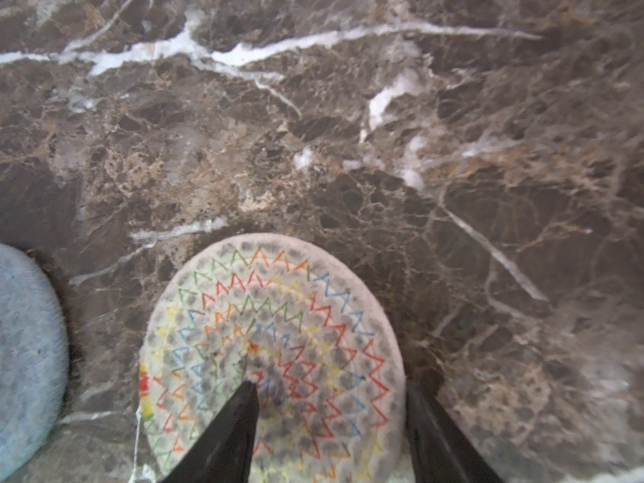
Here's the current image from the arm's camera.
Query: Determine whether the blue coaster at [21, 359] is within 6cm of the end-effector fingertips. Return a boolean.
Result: False
